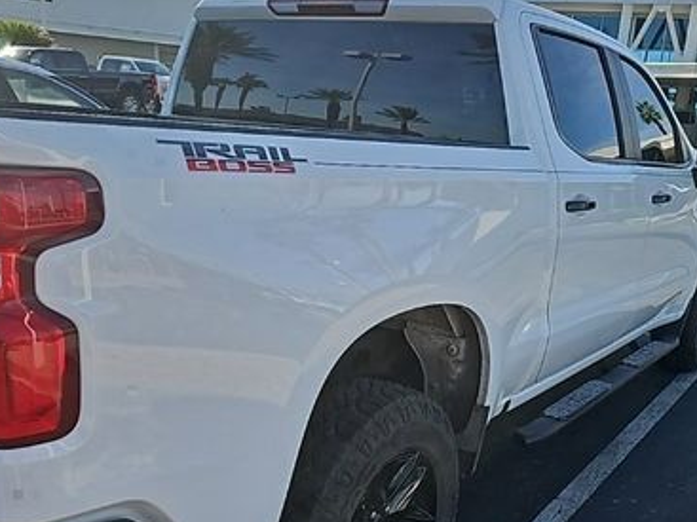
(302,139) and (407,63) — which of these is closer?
(302,139)

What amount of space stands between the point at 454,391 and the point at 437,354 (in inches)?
6.7

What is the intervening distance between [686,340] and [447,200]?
3.67m

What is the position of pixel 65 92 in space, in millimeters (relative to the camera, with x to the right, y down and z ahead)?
(-2550, -1528, 7786)

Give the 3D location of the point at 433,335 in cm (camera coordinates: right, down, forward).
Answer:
(31, 26, 288)

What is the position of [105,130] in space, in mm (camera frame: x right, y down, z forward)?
(-467, -252, 1650)

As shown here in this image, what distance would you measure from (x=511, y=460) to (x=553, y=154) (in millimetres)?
1792

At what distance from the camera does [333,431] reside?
2.27 metres

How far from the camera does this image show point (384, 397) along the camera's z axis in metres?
2.40

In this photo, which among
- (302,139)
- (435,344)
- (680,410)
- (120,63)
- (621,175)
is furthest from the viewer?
(120,63)

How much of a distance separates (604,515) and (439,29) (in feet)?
7.38

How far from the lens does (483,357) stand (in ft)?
9.41

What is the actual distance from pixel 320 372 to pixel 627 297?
241 centimetres

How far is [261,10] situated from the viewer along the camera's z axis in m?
3.60

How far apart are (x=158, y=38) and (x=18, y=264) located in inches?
1855

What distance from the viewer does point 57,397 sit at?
1595mm

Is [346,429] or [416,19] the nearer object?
[346,429]

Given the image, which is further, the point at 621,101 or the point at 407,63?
the point at 621,101

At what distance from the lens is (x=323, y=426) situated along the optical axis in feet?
7.49

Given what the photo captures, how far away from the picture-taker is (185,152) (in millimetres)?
1744

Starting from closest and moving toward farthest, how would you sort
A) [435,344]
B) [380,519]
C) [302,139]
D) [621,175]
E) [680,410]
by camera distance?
1. [302,139]
2. [380,519]
3. [435,344]
4. [621,175]
5. [680,410]

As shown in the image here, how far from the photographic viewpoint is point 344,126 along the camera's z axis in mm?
3357

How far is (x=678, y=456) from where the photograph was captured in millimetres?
4233
